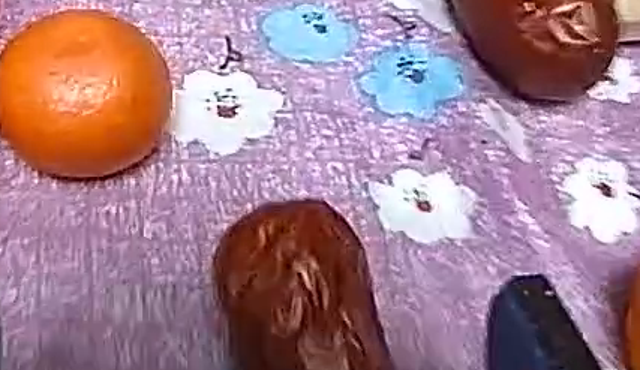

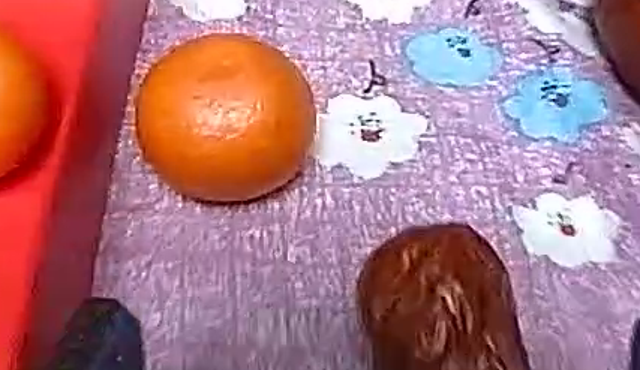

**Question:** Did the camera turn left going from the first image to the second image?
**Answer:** Yes.

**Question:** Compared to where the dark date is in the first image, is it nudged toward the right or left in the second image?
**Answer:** Right.

